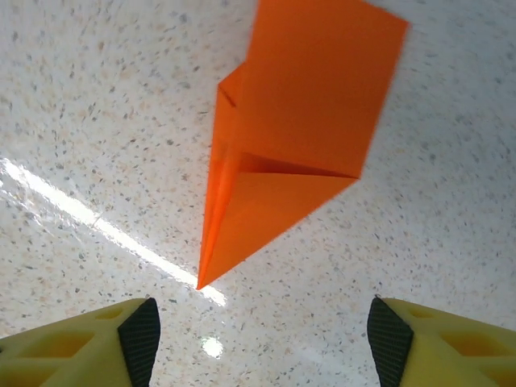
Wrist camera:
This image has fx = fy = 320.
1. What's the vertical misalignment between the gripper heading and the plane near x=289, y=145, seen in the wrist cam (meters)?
Around 0.013 m up, I think.
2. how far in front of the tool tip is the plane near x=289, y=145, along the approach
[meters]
Something like 0.125 m.
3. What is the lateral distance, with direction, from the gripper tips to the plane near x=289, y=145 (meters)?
Best guess: 0.017 m to the right.
